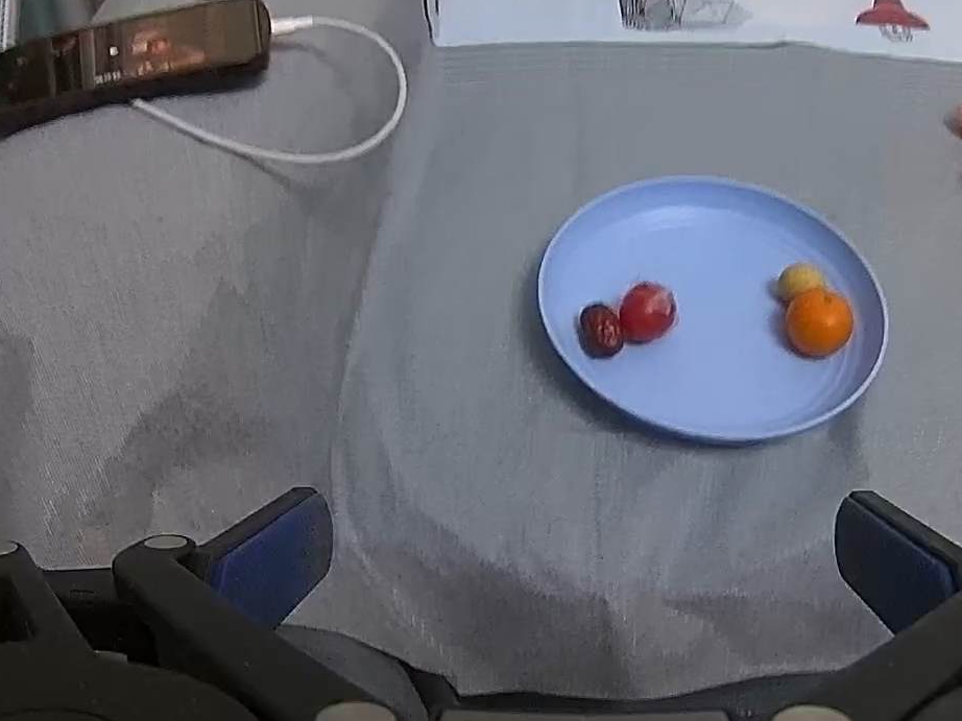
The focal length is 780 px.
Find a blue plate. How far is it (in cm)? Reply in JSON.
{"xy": [696, 230], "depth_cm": 48.5}
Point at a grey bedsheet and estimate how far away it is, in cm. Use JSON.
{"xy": [91, 292], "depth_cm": 25.1}
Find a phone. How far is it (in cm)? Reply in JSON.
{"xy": [122, 63], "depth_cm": 31.8}
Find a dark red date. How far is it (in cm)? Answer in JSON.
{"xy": [599, 332], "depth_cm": 41.5}
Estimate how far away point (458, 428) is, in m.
0.397
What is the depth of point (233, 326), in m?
0.292
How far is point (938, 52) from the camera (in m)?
0.678
